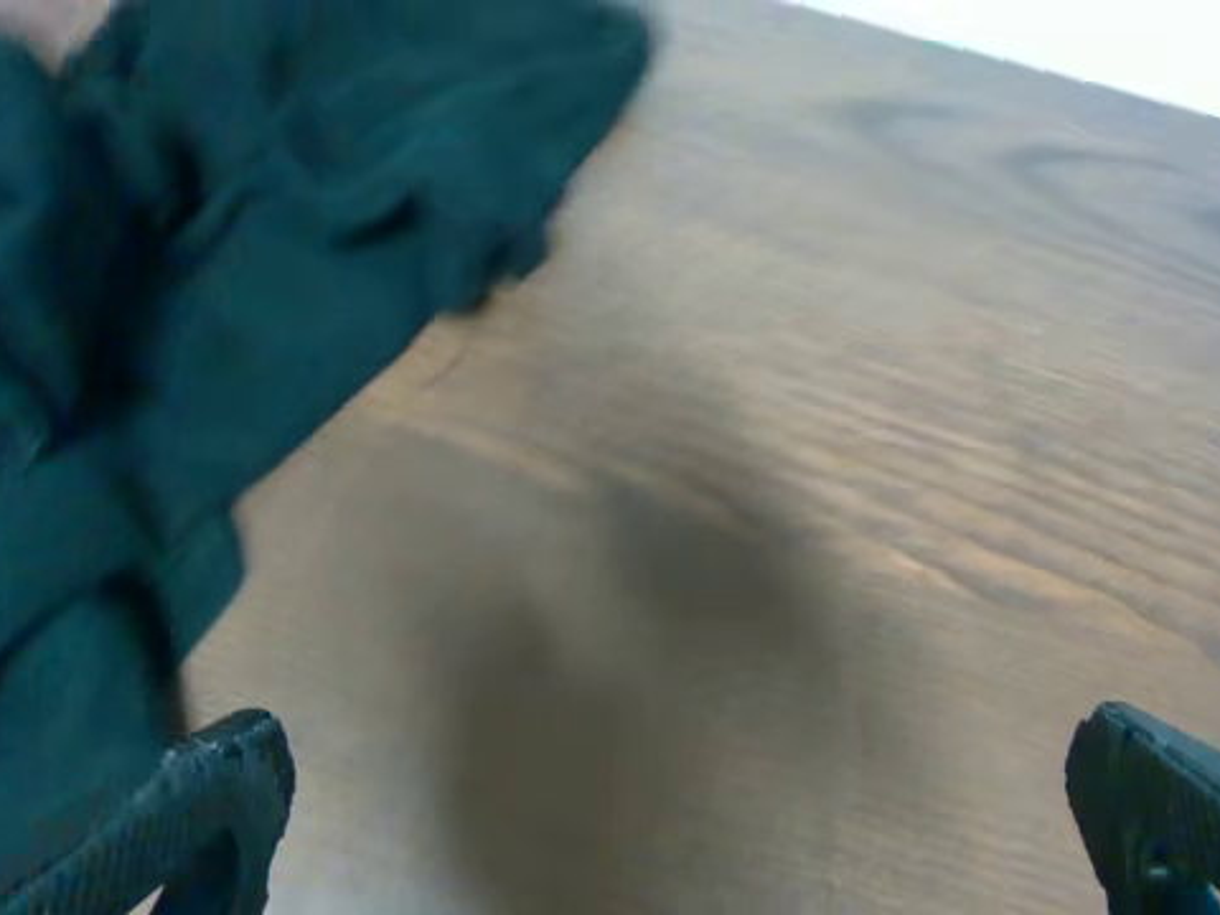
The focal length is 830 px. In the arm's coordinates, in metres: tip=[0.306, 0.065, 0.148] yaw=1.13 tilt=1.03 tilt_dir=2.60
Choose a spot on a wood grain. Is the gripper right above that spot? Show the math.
Wood grain: at (959, 430)
Going straight down, the gripper lands at: (585, 884)
Gap right in the image ≈ 0.137 m
Gap up in the image ≈ 0.165 m
Image right, in the arm's axes = (cos(yaw), sin(yaw)) = (cos(1.13), sin(1.13)) = (0.427, 0.904)
Image up, in the arm's axes = (-sin(yaw), cos(yaw)) = (-0.904, 0.427)
Move = gap right × image right + gap up × image up = 0.137 × (0.427, 0.904) + 0.165 × (-0.904, 0.427) = (-0.091, 0.194) m
Goal = tip + move = (0.306, 0.065) + (-0.091, 0.194) = (0.215, 0.259) m
Distance to move = √((-0.091)² + 0.194²) = 0.214 m
Lined up (within 0.02 m)? 0.214 ≥ 0.02, so no
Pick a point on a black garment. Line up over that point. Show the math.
Black garment: at (179, 224)
Going straight down, the gripper lands at: (585, 884)
Gap right in the image ≈ -0.158 m
Gap up in the image ≈ 0.199 m
Image right, in the arm's axes = (cos(yaw), sin(yaw)) = (cos(1.13), sin(1.13)) = (0.427, 0.904)
Image up, in the arm's axes = (-sin(yaw), cos(yaw)) = (-0.904, 0.427)
Move = gap right × image right + gap up × image up = -0.158 × (0.427, 0.904) + 0.199 × (-0.904, 0.427) = (-0.247, -0.058) m
Goal = tip + move = (0.306, 0.065) + (-0.247, -0.058) = (0.059, 0.007) m
Distance to move = √((-0.247)² + (-0.058)²) = 0.254 m
Lined up before the move (within 0.02 m)? 0.254 ≥ 0.02, so no
